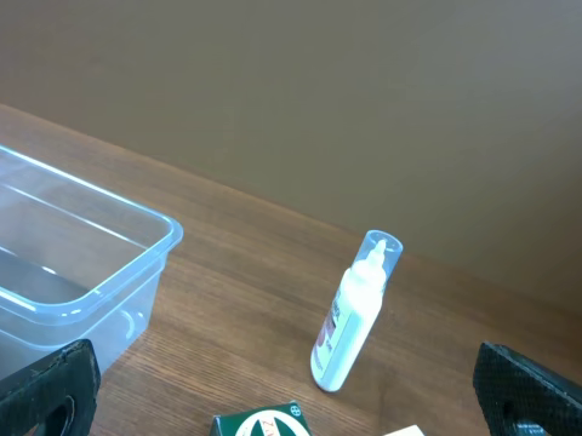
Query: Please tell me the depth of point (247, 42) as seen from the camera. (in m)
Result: 0.545
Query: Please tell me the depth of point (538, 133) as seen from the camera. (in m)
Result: 0.516
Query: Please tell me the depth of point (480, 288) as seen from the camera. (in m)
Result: 0.596
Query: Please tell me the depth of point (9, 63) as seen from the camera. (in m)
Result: 0.634
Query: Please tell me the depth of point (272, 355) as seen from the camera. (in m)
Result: 0.352
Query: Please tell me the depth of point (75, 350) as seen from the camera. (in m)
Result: 0.085
